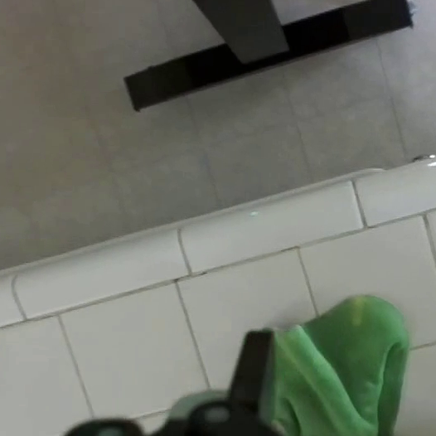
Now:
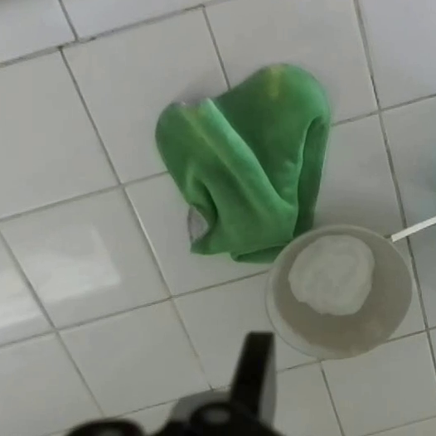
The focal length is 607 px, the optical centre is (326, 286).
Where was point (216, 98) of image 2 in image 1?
[305, 324]
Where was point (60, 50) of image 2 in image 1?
[176, 282]
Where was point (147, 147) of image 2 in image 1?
hidden
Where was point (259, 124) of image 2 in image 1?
[343, 347]
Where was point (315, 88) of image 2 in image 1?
[395, 316]
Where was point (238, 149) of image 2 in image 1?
[322, 370]
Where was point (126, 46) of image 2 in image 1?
[231, 279]
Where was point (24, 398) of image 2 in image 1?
out of view
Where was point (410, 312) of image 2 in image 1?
out of view
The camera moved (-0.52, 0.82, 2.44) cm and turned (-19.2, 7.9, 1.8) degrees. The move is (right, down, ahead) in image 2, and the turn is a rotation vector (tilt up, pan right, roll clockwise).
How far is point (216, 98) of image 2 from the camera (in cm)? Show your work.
In image 1: (305, 324)
Lens distortion: small
Without the rotation = (305, 324) rotated by (19.2, -7.9, -1.8) degrees = (215, 117)
Parallax in y = 117 - 98 = 19 px
Pixels from centre = 117 - 286 = -169 px
Depth = (focal length × move down - pixels from centre × move ahead) / parallax = (607 × 0.82 - (-169) × 2.44) / 19 = (497.74 - (-412.36)) / 19 = 910.1 / 19 = 47.9 cm
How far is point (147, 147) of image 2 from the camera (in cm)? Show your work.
In image 1: hidden, so can't triangulate
Estimated depth ≈ 49.5 cm
